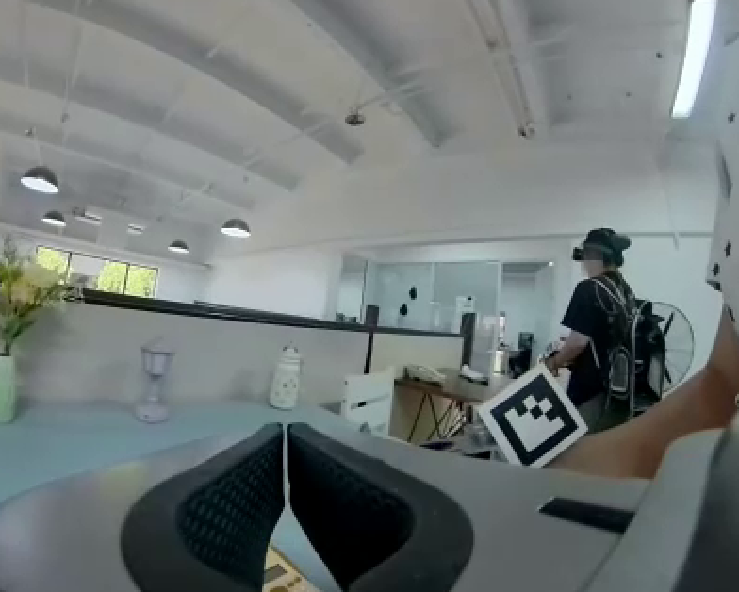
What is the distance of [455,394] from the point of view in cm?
143.2

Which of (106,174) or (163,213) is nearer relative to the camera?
(106,174)

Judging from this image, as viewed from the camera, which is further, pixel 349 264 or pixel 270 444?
pixel 349 264

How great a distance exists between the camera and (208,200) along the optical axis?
4.79 meters

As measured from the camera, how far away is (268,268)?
5057 millimetres

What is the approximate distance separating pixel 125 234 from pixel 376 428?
5.23 metres

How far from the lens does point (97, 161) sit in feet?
9.14

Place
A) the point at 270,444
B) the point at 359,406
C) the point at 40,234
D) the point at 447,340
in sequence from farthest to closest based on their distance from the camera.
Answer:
the point at 40,234 > the point at 447,340 > the point at 359,406 > the point at 270,444

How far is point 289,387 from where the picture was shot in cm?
75.2

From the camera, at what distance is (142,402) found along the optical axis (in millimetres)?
456

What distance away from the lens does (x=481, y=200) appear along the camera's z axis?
361.9 centimetres

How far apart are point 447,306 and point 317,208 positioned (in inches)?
113.21

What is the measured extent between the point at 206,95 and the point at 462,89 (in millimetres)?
3000

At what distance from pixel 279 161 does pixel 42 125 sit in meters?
3.92

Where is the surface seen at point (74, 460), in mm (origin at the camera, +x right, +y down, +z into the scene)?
(-403, 258, 234)

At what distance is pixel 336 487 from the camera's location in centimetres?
8.0

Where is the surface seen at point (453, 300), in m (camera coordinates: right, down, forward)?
(1.479, 0.085, 5.184)

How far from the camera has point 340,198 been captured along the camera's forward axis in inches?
183.74

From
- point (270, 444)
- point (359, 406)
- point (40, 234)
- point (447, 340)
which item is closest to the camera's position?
point (270, 444)

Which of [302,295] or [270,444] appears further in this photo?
[302,295]

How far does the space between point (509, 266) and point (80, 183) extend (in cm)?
778.9

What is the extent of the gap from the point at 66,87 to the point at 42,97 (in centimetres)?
43.1

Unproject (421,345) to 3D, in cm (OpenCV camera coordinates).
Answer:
(33.7, 31.8, 187.9)
